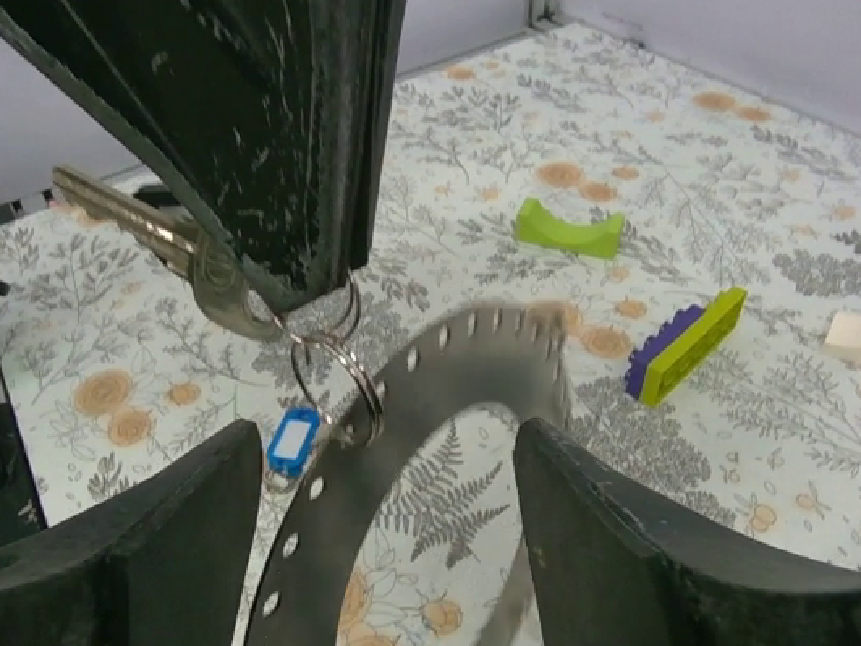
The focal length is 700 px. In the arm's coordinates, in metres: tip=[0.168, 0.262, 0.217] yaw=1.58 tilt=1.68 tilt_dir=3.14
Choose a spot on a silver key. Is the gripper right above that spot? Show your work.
Silver key: pixel (167, 233)
Where the gripper would land: (386, 434)
Gap right in the picture ≈ -0.035 m
Gap up in the picture ≈ 0.009 m
Picture right, in the arm's axes = (cos(yaw), sin(yaw)) = (cos(1.58), sin(1.58)) = (-0.009, 1.000)
Picture up, in the arm's axes = (-sin(yaw), cos(yaw)) = (-1.000, -0.009)
Move = gap right × picture right + gap up × picture up = -0.035 × (-0.009, 1.000) + 0.009 × (-1.000, -0.009) = (-0.009, -0.035) m
New position = tip + move = (0.168, 0.262) + (-0.009, -0.035) = (0.159, 0.227) m
Distance to move = √((-0.009)² + (-0.035)²) = 0.036 m
Lined up (within 0.02 m)? 0.036 ≥ 0.02, so no
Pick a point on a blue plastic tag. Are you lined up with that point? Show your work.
Blue plastic tag: pixel (290, 446)
Where the gripper would land: (386, 434)
Gap right in the picture ≈ -0.077 m
Gap up in the picture ≈ 0.160 m
Picture right, in the arm's axes = (cos(yaw), sin(yaw)) = (cos(1.58), sin(1.58)) = (-0.009, 1.000)
Picture up, in the arm's axes = (-sin(yaw), cos(yaw)) = (-1.000, -0.009)
Move = gap right × picture right + gap up × picture up = -0.077 × (-0.009, 1.000) + 0.160 × (-1.000, -0.009) = (-0.159, -0.078) m
New position = tip + move = (0.168, 0.262) + (-0.159, -0.078) = (0.009, 0.184) m
Distance to move = √((-0.159)² + (-0.078)²) = 0.177 m
Lined up (within 0.02 m)? 0.177 ≥ 0.02, so no
